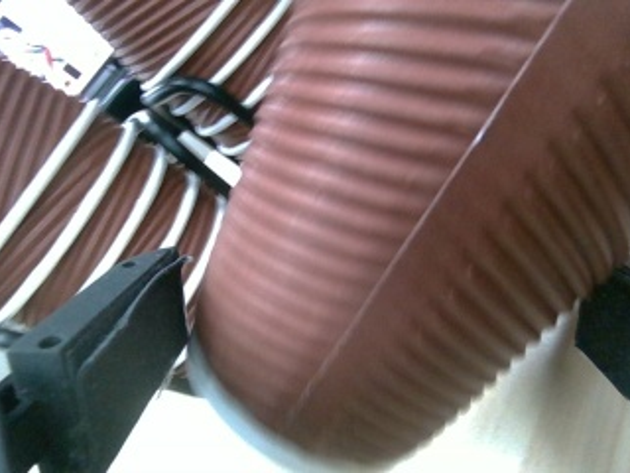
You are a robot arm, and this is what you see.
Pixel (402, 71) from the loose cup near (432, 227), distance? (Unit: mm) 24 mm
Estimate how far from the lens the loose cup near (432, 227) is. (Unit: mm) 68 mm
Need depth of pixel (459, 245) from the camera. (Unit: mm) 69 mm
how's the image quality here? It's bright but soft, with some blur and washed-out highlights near the bottom.
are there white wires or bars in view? yes, several
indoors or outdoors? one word indoors
